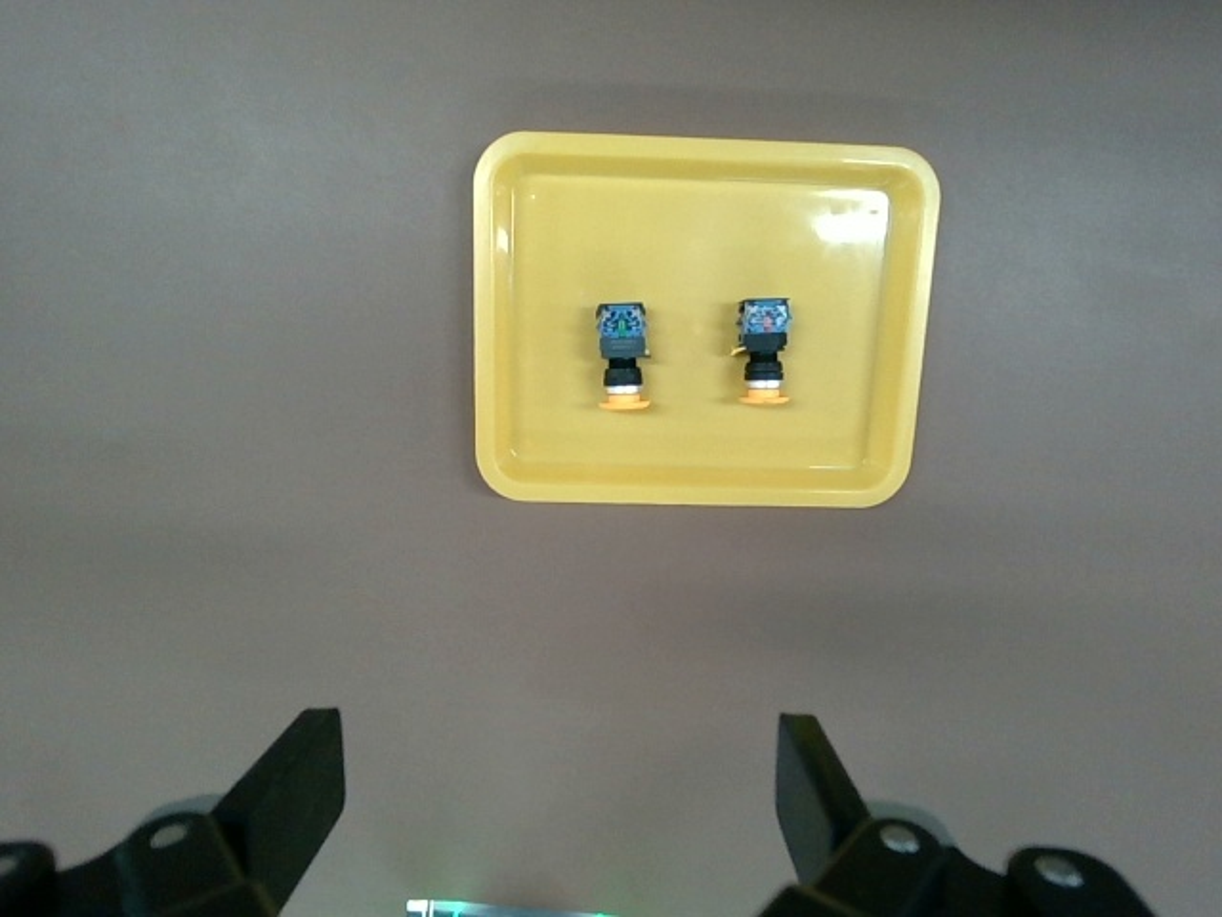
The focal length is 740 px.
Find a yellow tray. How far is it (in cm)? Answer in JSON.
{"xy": [684, 228], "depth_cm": 55.2}
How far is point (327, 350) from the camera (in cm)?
56.1
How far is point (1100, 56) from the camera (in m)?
0.535
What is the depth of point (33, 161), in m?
0.526
